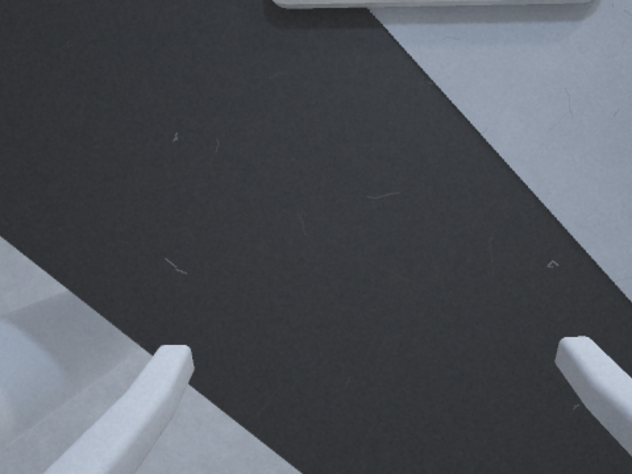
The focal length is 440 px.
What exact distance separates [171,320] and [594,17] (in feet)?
0.802

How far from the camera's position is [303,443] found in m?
0.233

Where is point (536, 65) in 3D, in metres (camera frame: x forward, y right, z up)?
(0.189, 0.098, 0.076)

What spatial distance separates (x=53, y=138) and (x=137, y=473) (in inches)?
49.18

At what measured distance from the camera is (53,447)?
4.080ft

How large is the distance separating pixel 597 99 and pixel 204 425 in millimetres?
1196

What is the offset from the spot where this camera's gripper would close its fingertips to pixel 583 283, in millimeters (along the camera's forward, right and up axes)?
(73, 109, 12)

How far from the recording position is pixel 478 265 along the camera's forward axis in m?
0.206

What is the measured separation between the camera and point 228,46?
0.690ft

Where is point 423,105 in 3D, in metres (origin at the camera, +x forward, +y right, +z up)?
(0.200, 0.050, 0.060)

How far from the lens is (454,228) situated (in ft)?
0.675

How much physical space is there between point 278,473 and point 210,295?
3.588ft

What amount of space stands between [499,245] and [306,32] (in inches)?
5.29

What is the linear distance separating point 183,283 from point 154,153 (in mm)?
67

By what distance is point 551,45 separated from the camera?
0.187 metres

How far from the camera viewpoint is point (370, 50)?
20.1 cm

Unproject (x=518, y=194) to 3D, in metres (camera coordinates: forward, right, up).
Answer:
(0.199, 0.094, 0.020)

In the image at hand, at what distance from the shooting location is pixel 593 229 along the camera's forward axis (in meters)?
0.195

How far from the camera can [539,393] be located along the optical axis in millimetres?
211
